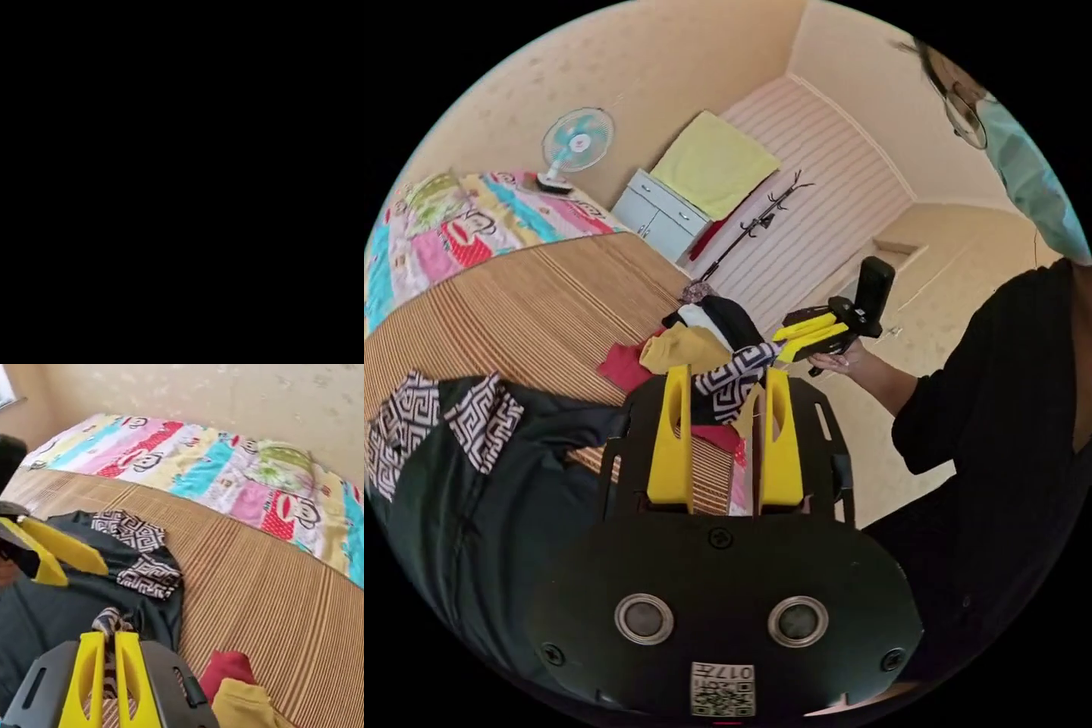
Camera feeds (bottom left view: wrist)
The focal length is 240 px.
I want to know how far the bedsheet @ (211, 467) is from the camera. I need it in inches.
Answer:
Approximately 43.1 inches.
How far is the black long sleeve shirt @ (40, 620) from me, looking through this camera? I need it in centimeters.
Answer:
Approximately 46.7 centimeters.
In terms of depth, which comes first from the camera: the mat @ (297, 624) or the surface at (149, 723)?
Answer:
The surface at (149, 723).
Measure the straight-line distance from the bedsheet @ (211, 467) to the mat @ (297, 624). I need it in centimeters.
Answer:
Approximately 75.5 centimeters.
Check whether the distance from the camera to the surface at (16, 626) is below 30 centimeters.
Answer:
Nope.
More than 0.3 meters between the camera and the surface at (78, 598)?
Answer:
Yep.
